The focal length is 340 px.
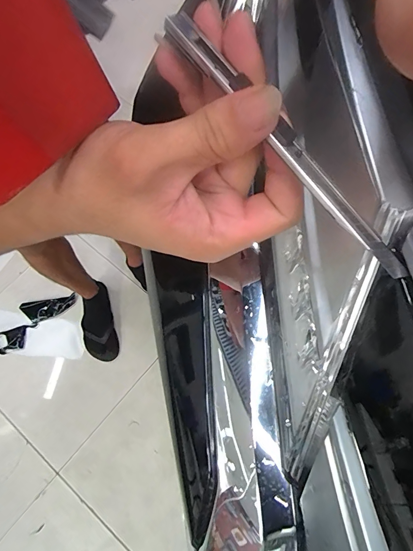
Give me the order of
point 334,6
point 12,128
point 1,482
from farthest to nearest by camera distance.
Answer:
point 1,482 > point 334,6 > point 12,128

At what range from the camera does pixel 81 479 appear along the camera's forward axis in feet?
3.40

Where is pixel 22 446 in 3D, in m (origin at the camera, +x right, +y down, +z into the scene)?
(-0.574, 0.533, 1.053)

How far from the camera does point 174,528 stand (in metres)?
0.98

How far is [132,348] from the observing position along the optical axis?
3.723ft

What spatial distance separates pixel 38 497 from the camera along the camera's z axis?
98.9 centimetres

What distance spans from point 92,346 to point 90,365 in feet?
0.21

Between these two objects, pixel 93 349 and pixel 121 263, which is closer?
pixel 93 349

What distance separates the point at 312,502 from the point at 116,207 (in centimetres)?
19.8

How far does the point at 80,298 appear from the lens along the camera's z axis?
1224 mm

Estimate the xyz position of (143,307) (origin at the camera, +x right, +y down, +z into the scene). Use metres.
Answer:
(-0.219, 0.111, 1.196)

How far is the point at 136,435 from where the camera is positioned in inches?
42.69

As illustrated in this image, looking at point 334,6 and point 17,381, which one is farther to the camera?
point 17,381

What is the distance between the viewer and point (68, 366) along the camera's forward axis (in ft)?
3.70

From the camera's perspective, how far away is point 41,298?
121.9 centimetres

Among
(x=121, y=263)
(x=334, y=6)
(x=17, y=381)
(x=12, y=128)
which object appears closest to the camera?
(x=12, y=128)

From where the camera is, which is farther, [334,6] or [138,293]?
[138,293]

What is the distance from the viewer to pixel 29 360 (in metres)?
1.14

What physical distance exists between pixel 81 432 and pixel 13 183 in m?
1.04

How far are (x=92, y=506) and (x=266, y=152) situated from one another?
1193mm

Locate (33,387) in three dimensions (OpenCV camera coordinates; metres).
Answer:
(-0.559, 0.363, 1.098)

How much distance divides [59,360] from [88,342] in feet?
0.35

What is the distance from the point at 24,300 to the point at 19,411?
37.0 cm
